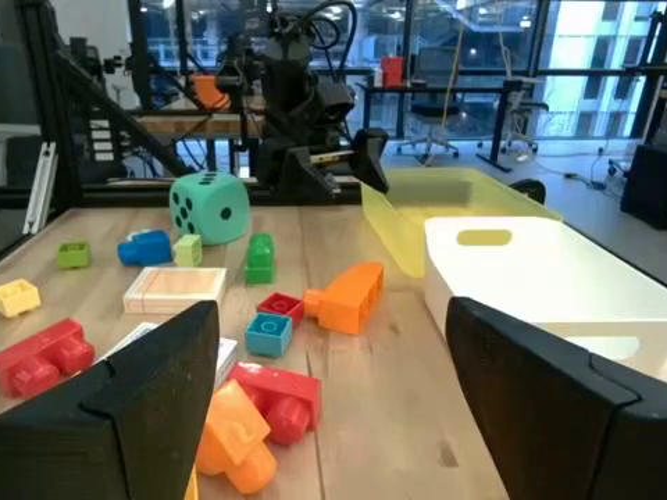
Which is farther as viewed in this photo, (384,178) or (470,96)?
(470,96)

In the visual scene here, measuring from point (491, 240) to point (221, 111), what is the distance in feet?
5.095

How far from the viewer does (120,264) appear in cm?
52.5

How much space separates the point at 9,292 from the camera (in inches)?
16.16

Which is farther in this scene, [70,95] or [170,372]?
[70,95]

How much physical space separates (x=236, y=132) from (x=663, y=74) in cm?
347.4

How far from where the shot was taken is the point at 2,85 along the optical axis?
6.053 feet

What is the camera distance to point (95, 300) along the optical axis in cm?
44.5

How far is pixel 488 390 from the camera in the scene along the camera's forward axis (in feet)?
0.302

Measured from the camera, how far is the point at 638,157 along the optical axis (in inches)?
132.61

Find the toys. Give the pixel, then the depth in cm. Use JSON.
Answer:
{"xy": [274, 334], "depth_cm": 37.8}

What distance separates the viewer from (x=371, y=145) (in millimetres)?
595

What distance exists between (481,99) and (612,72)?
3.796 feet

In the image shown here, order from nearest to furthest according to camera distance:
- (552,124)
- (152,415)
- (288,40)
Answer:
(152,415) < (288,40) < (552,124)

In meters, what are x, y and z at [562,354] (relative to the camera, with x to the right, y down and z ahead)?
(0.038, 0.017, 0.078)

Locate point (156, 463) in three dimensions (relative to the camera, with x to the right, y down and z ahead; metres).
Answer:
(-0.028, 0.033, 0.069)

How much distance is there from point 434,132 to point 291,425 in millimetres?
4169

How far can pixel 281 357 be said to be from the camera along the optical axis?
37.6cm
